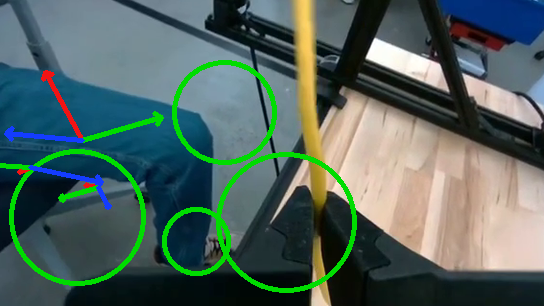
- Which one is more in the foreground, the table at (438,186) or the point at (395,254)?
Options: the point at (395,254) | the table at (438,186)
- the point at (395,254)
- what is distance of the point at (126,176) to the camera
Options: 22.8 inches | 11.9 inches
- 22.8 inches
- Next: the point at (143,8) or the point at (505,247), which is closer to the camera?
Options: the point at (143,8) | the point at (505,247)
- the point at (505,247)
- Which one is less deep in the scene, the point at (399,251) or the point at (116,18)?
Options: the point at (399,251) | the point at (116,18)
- the point at (399,251)
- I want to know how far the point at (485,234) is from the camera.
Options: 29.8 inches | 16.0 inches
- 16.0 inches
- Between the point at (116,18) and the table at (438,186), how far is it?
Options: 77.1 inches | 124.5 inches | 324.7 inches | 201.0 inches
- 77.1 inches
